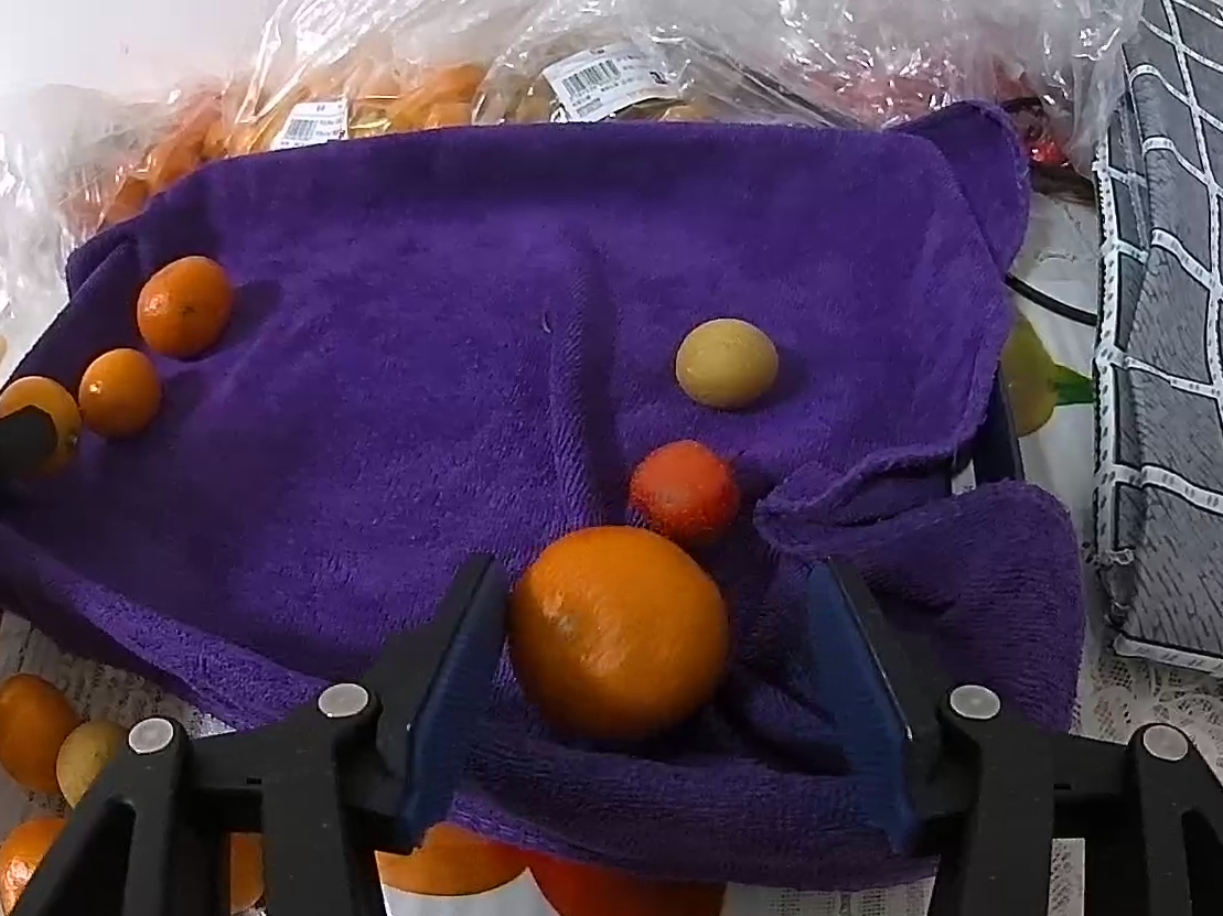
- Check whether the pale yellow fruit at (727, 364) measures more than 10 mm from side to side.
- Yes
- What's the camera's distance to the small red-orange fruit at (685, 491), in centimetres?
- Roughly 13.9 cm.
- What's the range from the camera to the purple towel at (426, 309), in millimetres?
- 219 mm or so.
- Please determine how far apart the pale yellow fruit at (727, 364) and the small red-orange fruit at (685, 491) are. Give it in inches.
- Just about 1.6 in.
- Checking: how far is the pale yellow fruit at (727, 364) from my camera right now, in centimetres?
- Close to 16.5 cm.
